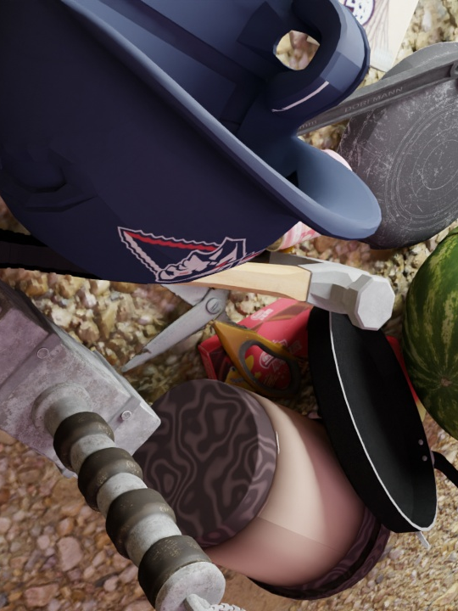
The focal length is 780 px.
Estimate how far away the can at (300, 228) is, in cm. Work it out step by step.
Opposite edges: (337, 152), (282, 251)
Actual size: about 9.3 cm
Size in pixels = sqrt((337 - 282)^2 + (251 - 152)^2) = 113 px
Depth = focal length * actual size / size in pixels = 780 * 9.3 / 113 = 64.2 cm
